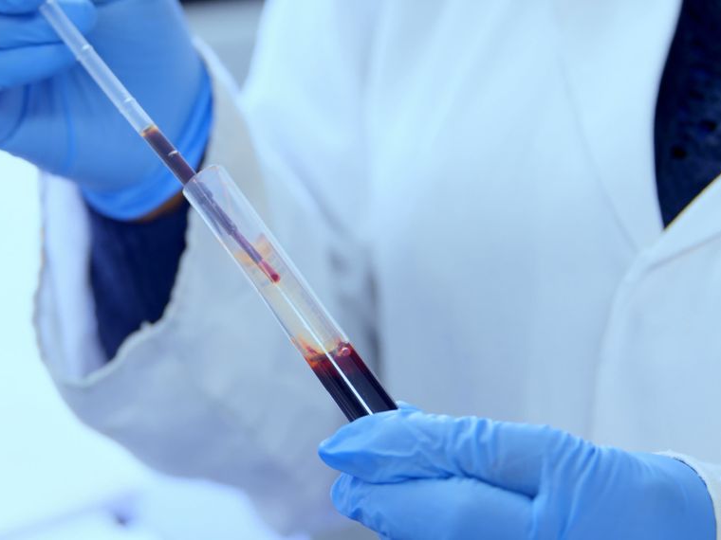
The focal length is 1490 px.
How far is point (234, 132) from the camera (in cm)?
64.9
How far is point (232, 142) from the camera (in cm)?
64.6
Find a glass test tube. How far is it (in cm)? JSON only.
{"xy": [287, 296], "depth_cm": 50.3}
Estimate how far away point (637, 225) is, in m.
0.585
